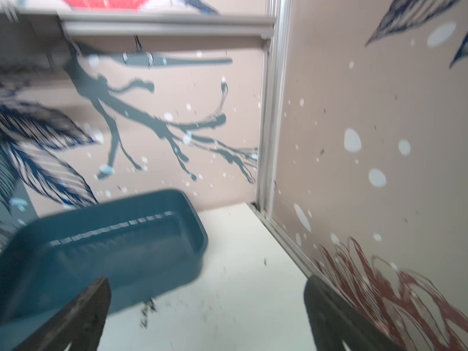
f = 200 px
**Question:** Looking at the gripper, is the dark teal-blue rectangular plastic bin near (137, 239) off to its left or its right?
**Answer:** Left.

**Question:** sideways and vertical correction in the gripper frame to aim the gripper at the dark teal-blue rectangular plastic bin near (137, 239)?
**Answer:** It's 6.2 in to the left and 9.7 in down.

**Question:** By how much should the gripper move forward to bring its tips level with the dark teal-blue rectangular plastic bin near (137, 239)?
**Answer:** I'd say 11.1 in.

